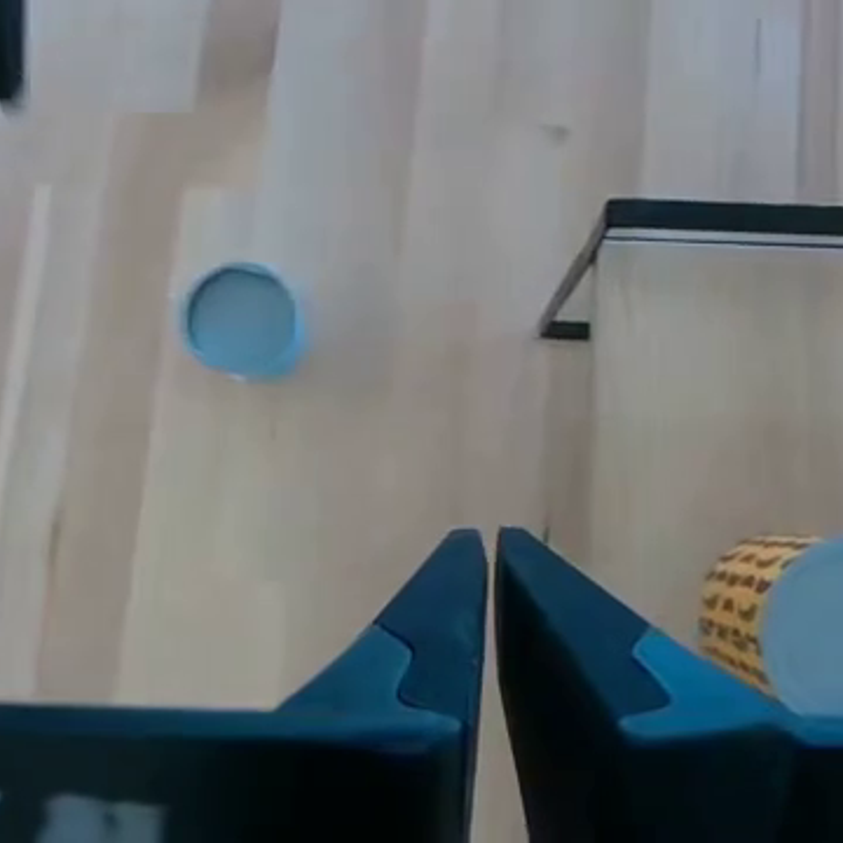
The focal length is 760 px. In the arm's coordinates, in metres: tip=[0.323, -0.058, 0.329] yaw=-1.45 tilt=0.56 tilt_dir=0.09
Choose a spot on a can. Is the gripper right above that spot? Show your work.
Can: pixel (832, 612)
Spot straight below the gripper: (426, 583)
Error right in the picture ≈ 0.122 m
Error up in the picture ≈ -0.012 m
Picture right, in the arm's axes = (cos(yaw), sin(yaw)) = (cos(-1.45), sin(-1.45)) = (0.121, -0.993)
Picture up, in the arm's axes = (-sin(yaw), cos(yaw)) = (0.993, 0.121)
Move = error right × picture right + error up × picture up = 0.122 × (0.121, -0.993) + (-0.012) × (0.993, 0.121) = (0.003, -0.123) m
Goal = tip + move = (0.323, -0.058) + (0.003, -0.123) = (0.326, -0.181) m
Length of the move = √(0.003² + (-0.123)²) = 0.123 m
Lined up (within 0.02 m)? 0.123 ≥ 0.02, so no
